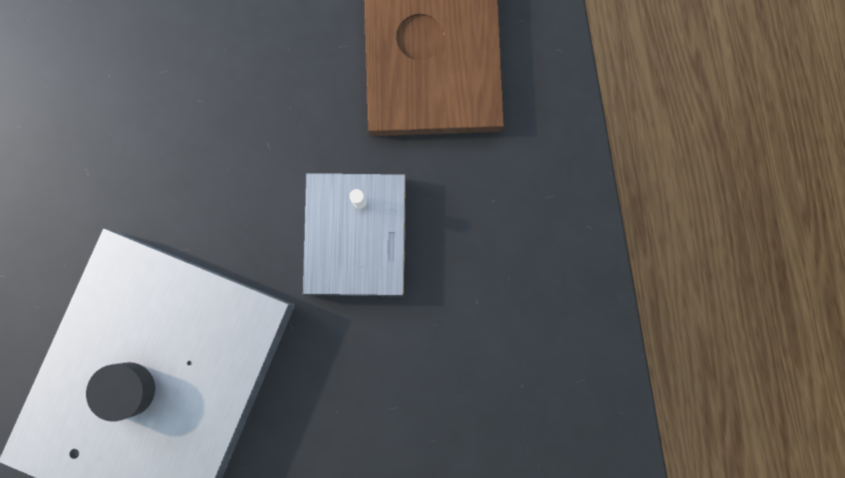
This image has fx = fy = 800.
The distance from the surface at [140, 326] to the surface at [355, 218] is 20 cm.
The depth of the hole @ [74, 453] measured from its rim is 1 cm.
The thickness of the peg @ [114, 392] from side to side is 4 cm.
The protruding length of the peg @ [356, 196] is 3 cm.
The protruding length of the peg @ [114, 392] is 3 cm.
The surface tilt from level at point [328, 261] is 0°.
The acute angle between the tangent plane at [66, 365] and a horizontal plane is 0°.
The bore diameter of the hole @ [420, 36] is 4 cm.
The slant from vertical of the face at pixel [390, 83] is 90°.
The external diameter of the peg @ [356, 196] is 1 cm.
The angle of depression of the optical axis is 84°.
